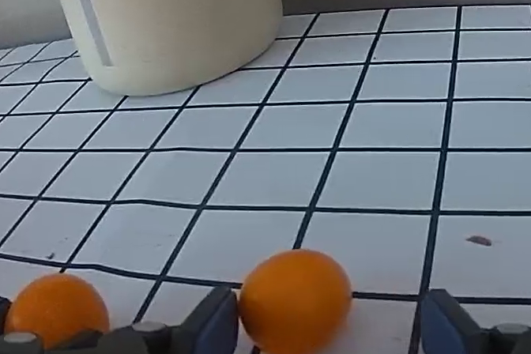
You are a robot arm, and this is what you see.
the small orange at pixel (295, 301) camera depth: 13.7 cm
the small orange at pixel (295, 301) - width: 2.8 cm
